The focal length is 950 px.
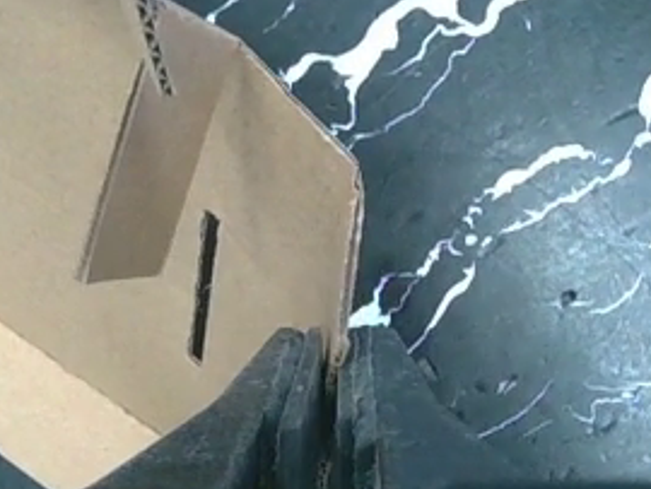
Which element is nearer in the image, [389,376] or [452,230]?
[389,376]

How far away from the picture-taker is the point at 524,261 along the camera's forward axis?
235mm

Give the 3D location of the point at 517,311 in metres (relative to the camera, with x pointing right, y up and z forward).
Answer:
(0.048, -0.017, 0.234)

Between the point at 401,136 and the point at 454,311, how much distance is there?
1.88 inches

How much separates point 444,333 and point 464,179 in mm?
40

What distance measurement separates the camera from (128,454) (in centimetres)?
25.3

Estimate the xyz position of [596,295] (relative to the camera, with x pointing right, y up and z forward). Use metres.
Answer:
(0.067, -0.012, 0.229)

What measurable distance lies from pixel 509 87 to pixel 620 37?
0.03m

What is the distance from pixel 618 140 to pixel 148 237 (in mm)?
126

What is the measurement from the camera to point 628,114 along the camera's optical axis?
233 mm

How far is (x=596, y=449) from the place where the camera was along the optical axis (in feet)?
0.74

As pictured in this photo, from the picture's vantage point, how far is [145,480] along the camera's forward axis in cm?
8.6

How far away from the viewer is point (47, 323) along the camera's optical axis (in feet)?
0.82

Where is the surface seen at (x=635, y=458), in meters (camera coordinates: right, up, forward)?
(0.074, -0.051, 0.223)

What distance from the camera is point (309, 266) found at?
0.529 ft

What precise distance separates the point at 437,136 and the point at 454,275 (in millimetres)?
36

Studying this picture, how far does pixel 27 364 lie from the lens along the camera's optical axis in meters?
0.26

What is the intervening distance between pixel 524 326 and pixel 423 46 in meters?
0.08

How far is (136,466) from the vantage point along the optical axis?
0.09 meters
